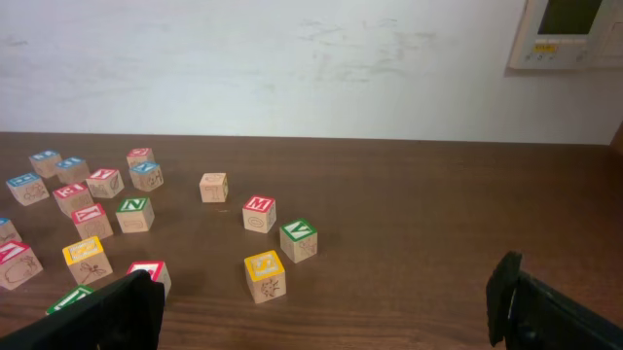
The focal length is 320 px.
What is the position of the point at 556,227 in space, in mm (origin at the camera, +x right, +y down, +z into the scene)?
(309, 67, 390)

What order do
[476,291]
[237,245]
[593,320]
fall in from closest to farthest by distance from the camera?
[593,320] < [476,291] < [237,245]

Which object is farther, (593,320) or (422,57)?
(422,57)

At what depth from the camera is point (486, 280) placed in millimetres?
317

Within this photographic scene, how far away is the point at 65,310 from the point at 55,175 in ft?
1.784

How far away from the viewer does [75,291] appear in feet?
0.870

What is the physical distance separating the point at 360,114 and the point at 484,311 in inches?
15.85

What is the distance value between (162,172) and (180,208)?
11.7cm

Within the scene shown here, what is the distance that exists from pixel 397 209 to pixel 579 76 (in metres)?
0.449

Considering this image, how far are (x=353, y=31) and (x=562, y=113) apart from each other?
0.427 meters

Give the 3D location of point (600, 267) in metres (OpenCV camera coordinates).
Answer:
(0.310, 0.100, 0.333)

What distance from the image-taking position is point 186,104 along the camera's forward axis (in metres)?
0.603

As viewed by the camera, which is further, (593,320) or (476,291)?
(476,291)

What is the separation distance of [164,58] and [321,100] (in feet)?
0.960

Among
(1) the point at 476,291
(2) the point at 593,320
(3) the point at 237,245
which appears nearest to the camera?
(2) the point at 593,320

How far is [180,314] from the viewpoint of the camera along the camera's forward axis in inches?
11.01

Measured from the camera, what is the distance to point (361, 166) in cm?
52.6

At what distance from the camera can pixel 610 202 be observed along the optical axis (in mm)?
441

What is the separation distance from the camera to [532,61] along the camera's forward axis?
540 mm

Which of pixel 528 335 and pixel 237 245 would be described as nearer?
pixel 528 335

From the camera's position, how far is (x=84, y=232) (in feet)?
1.154

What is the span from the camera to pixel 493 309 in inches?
3.53

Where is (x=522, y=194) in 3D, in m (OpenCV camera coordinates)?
(0.311, 0.030, 0.456)
